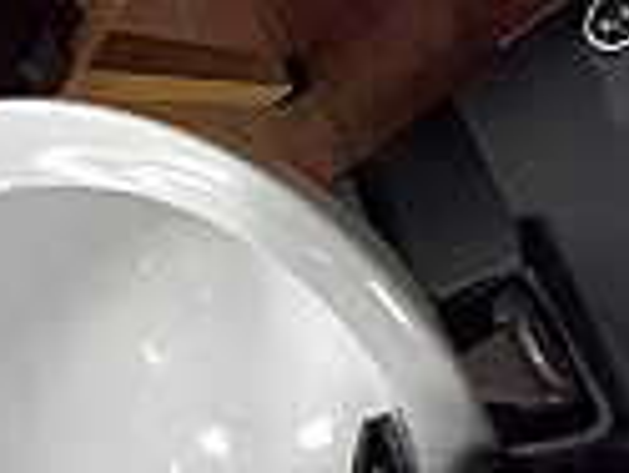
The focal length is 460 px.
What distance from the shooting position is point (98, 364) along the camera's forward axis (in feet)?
0.556

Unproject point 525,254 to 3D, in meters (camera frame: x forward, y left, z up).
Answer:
(0.459, -0.221, -0.018)

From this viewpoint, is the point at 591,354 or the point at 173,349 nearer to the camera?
the point at 173,349

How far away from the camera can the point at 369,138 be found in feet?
3.066

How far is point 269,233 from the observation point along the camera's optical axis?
0.343ft

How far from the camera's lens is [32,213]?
0.153 m

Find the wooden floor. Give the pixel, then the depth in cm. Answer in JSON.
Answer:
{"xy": [344, 77], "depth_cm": 95.0}

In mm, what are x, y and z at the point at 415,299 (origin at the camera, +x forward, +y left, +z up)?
(105, -24, -15)

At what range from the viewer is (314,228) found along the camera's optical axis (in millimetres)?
103

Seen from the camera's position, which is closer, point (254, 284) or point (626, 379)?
point (254, 284)

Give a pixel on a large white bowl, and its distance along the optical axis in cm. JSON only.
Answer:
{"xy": [118, 304], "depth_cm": 16.7}

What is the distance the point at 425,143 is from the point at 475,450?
0.551 m

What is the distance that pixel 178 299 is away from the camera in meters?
0.166

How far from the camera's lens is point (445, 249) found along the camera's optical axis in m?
0.587

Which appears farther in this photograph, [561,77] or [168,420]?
[561,77]

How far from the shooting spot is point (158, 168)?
4.15 inches

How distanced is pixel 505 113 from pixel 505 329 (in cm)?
23.7

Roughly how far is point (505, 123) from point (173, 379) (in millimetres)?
443

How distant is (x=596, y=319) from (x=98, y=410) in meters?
0.437
